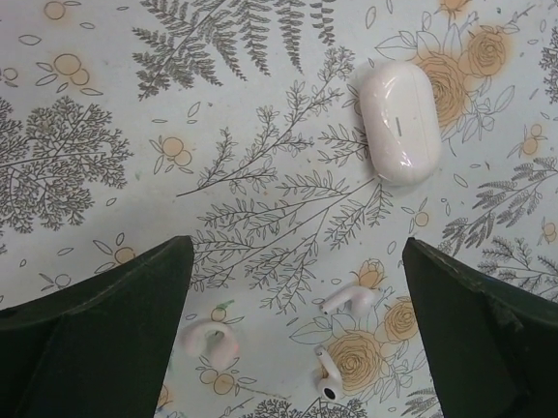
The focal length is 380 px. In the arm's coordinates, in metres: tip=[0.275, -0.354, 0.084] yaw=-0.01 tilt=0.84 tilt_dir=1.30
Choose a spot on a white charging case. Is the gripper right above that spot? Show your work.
White charging case: at (396, 97)
Where the gripper would land: (268, 225)
Gap right in the image ≈ 0.062 m
Gap up in the image ≈ 0.069 m
Image right, in the arm's axes = (cos(yaw), sin(yaw)) = (cos(-0.01), sin(-0.01)) = (1.000, -0.010)
Image up, in the arm's axes = (-sin(yaw), cos(yaw)) = (0.010, 1.000)
Move = gap right × image right + gap up × image up = 0.062 × (1.000, -0.010) + 0.069 × (0.010, 1.000) = (0.063, 0.068) m
Goal = tip + move = (0.275, -0.354) + (0.063, 0.068) = (0.338, -0.286) m
Distance to move = √(0.063² + 0.068²) = 0.093 m
Lined up (within 0.02 m)? 0.093 ≥ 0.02, so no
